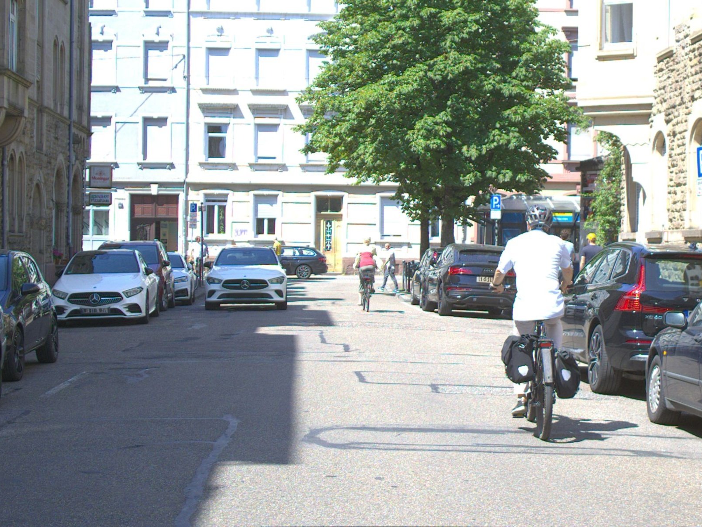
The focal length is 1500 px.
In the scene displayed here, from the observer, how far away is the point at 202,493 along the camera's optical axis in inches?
355

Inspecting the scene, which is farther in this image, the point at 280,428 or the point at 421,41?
the point at 421,41

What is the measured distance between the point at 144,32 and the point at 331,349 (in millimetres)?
52312

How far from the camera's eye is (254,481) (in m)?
9.49

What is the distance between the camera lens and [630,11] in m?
33.0

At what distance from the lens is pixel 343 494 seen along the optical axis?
9049 millimetres

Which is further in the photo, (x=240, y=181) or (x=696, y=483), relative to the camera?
(x=240, y=181)

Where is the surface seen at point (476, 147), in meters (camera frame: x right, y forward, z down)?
(3.60, 43.20, -3.32)

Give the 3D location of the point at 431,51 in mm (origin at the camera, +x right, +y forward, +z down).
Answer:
(2411, 45290, -6345)

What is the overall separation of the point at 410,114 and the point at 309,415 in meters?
30.1

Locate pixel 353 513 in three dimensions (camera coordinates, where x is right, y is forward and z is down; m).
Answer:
(0.02, 8.38, 1.38)

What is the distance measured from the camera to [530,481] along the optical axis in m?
9.70

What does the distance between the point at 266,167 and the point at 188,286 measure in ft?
112

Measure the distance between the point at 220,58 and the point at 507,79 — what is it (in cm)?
3143

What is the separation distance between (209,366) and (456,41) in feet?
85.0

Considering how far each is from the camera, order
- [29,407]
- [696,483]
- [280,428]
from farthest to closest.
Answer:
[29,407] → [280,428] → [696,483]

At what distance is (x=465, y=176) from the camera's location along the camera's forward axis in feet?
142

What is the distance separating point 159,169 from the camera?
7136 centimetres

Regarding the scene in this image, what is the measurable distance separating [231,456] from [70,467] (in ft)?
3.73

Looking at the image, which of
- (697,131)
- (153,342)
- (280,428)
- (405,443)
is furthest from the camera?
(697,131)

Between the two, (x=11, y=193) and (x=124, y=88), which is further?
(x=124, y=88)

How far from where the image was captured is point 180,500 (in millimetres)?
8745

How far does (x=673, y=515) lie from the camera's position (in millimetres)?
8653
